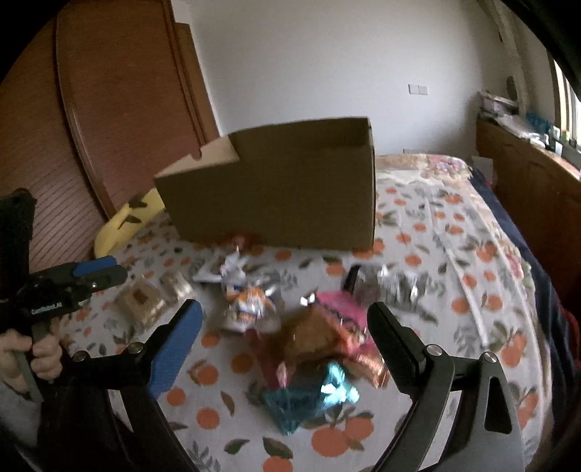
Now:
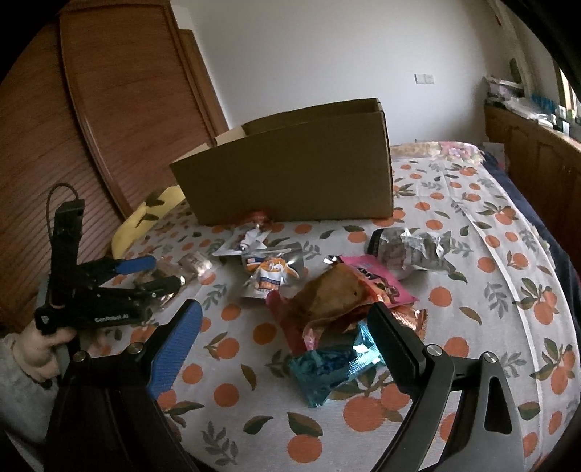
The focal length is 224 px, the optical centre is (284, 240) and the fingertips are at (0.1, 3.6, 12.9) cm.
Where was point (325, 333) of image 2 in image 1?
[297, 371]
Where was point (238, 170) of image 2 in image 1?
[220, 192]
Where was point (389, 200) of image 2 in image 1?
[369, 234]
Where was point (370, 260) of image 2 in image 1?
[345, 297]
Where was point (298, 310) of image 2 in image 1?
[274, 347]
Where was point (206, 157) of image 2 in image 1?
[189, 174]
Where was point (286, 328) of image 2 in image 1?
[262, 360]
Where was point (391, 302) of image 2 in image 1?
[361, 345]
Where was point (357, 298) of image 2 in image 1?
[328, 343]
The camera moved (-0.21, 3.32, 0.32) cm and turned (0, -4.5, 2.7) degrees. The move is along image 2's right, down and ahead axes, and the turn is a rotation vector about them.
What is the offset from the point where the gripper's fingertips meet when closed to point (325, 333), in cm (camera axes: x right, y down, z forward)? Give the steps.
Match in image 1: (297, 371)
Lens distortion: too large to triangulate
Depth ≈ 14.5 cm
Right of the camera ≈ 2.9 cm
Down from the camera ≈ 6.5 cm
From the fingertips = (right, down, depth) - fingertips = (2.9, 6.5, 14.5) - (0.1, 3.6, 12.9) = (2.8, 2.9, 1.6) cm
Would closing now pinch that exact spot? no
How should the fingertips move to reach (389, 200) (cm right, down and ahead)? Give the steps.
Match in image 1: (369, 234)
Lens distortion: too large to triangulate
Depth ≈ 22.8 cm
Right of the camera ≈ 11.7 cm
Down from the camera ≈ -4.4 cm
From the fingertips = (right, down, depth) - fingertips = (11.7, -4.4, 22.8) - (0.1, 3.6, 12.9) = (11.6, -8.0, 9.9) cm
Would closing now pinch that exact spot? no
